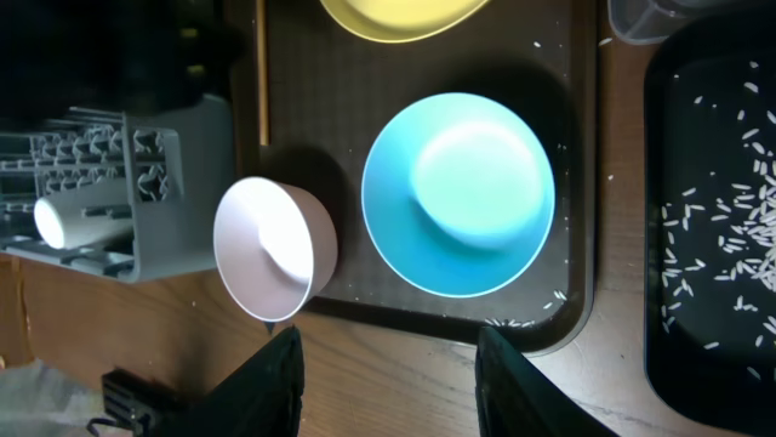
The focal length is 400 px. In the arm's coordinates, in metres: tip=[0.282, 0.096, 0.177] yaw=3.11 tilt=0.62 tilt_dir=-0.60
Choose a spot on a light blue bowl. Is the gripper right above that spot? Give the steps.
Light blue bowl: at (458, 183)
Going straight down, the gripper lands at: (523, 252)
Gap right in the picture ≈ -0.049 m
Gap up in the picture ≈ 0.038 m
Picture right, in the arm's axes = (cos(yaw), sin(yaw)) = (cos(3.11), sin(3.11)) = (-1.000, 0.032)
Picture up, in the arm's axes = (-sin(yaw), cos(yaw)) = (-0.032, -1.000)
Move = gap right * picture right + gap up * picture up = -0.049 * (-1.000, 0.032) + 0.038 * (-0.032, -1.000) = (0.048, -0.040) m
Goal = tip + move = (0.282, 0.096) + (0.048, -0.040) = (0.330, 0.056) m
Distance to move = sqrt(0.048^2 + (-0.040)^2) = 0.062 m
Lined up (within 0.02 m)? 0.062 >= 0.02, so no
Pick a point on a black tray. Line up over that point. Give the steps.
Black tray: at (346, 79)
Going straight down, the gripper lands at: (523, 252)
Gap right in the picture ≈ -0.148 m
Gap up in the picture ≈ 0.119 m
Picture right, in the arm's axes = (cos(yaw), sin(yaw)) = (cos(3.11), sin(3.11)) = (-1.000, 0.032)
Picture up, in the arm's axes = (-sin(yaw), cos(yaw)) = (-0.032, -1.000)
Move = gap right * picture right + gap up * picture up = -0.148 * (-1.000, 0.032) + 0.119 * (-0.032, -1.000) = (0.144, -0.124) m
Goal = tip + move = (0.282, 0.096) + (0.144, -0.124) = (0.426, -0.028) m
Distance to move = sqrt(0.144^2 + (-0.124)^2) = 0.190 m
Lined up before the move (within 0.02 m)? 0.190 >= 0.02, so no
